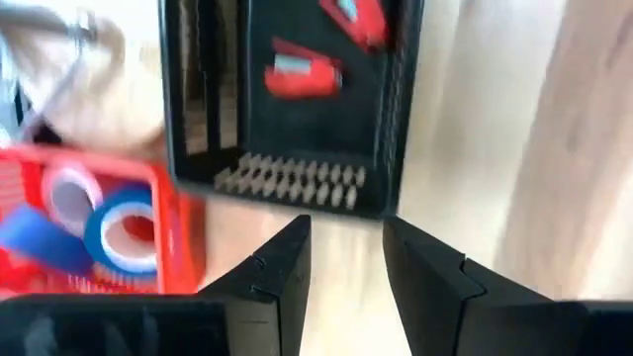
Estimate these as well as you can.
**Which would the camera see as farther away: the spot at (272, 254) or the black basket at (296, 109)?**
the black basket at (296, 109)

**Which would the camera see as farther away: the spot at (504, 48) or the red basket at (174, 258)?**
the red basket at (174, 258)

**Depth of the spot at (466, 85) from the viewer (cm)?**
16.0 cm

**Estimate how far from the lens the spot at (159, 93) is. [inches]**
6.8 in

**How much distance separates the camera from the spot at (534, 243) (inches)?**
6.6 in

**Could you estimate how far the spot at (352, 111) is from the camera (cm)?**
17.6 cm

